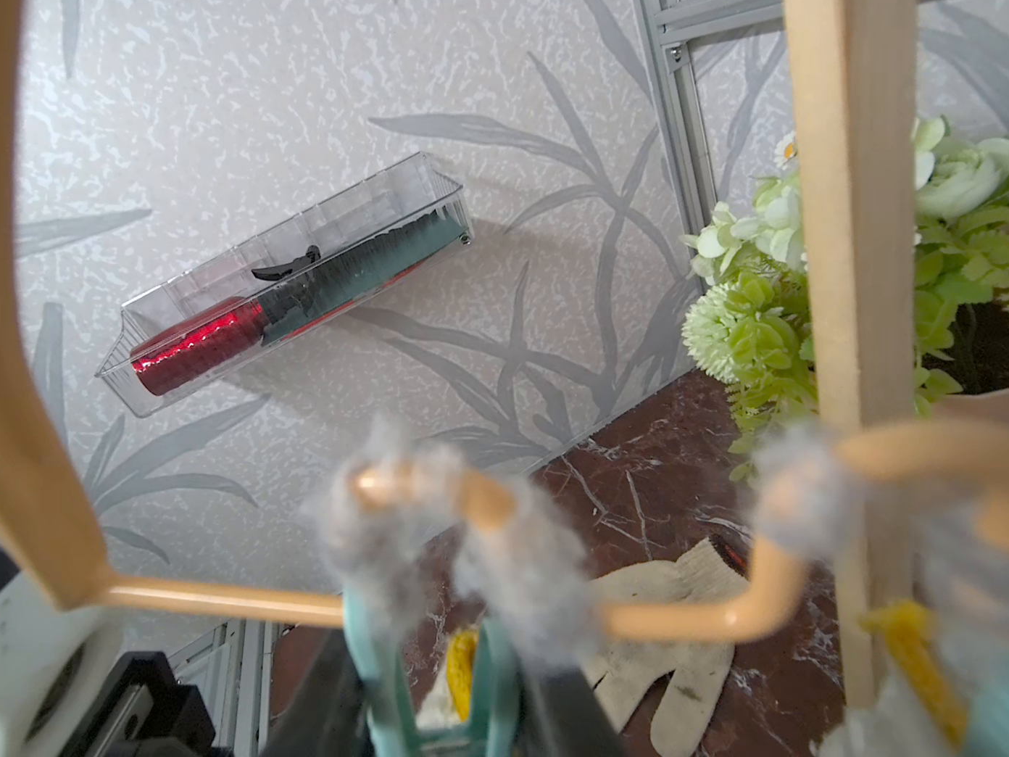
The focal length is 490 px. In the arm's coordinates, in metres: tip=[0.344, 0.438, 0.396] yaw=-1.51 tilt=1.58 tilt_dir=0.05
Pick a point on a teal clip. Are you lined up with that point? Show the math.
Teal clip: pixel (491, 718)
Where the gripper would land if it went straight down: (442, 604)
Gap right in the picture ~ 0.010 m
Gap up in the picture ~ -0.022 m
Picture right, in the arm's axes = (cos(yaw), sin(yaw)) = (cos(-1.51), sin(-1.51)) = (0.061, -0.998)
Picture up, in the arm's axes = (-sin(yaw), cos(yaw)) = (0.998, 0.061)
Move = gap right * picture right + gap up * picture up = 0.010 * (0.061, -0.998) + (-0.022) * (0.998, 0.061) = (-0.021, -0.011) m
Goal = tip + move = (0.344, 0.438) + (-0.021, -0.011) = (0.323, 0.427) m
Distance to move = sqrt((-0.021)**2 + (-0.011)**2) = 0.024 m
Lined up (within 0.02 m)? 0.024 >= 0.02, so no
